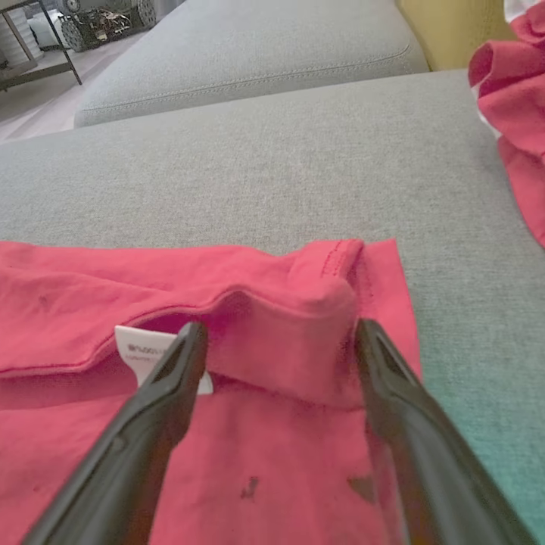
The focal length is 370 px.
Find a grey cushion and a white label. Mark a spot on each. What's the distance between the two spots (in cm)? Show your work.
Grey cushion: pixel (232, 50), depth ≈ 55.0 cm
White label: pixel (141, 345), depth ≈ 11.7 cm
Difference across the image ≈ 39.1 cm
Depth difference = 55.0 - 11.7 = 43.3 cm
Distance = √(difference across the image² + depth difference²) = √(39.1² + 43.3²) = 58.3 cm
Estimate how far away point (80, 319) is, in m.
0.157
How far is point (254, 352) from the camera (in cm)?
11.5
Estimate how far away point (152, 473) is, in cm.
7.1
